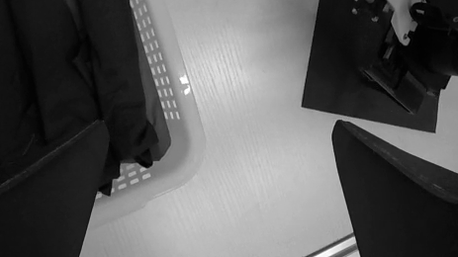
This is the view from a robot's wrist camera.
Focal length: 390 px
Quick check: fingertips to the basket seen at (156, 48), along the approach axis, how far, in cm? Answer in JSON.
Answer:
{"result_cm": 14.3}
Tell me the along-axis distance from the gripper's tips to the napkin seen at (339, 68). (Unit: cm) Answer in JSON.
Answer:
{"result_cm": 22.9}
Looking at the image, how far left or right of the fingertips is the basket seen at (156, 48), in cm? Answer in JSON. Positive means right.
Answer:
{"right_cm": -5.2}
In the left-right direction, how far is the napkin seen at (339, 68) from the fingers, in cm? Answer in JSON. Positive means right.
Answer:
{"right_cm": 14.2}
